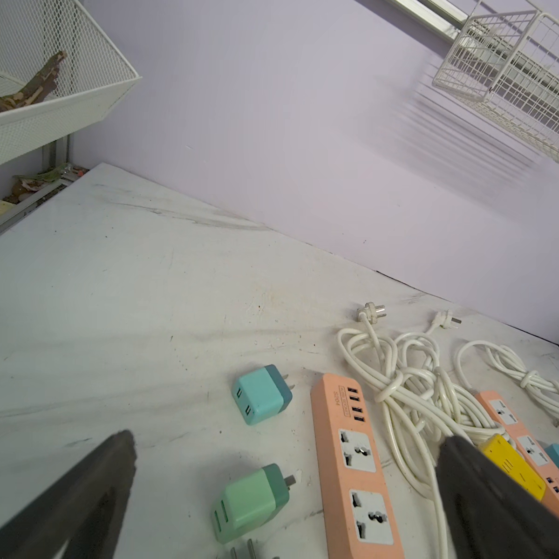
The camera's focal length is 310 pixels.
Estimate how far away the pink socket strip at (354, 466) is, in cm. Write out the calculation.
Actual size ≈ 5.7 cm
Endpoints: (319, 471), (380, 464)
Size in pixels = √((380 − 319)² + (471 − 464)²) = 61 px
Depth = focal length × actual size / size in pixels = 310 × 5.7 / 61 = 29.0 cm
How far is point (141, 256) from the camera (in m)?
0.41
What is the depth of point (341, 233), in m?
0.62
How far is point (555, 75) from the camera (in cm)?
44.6
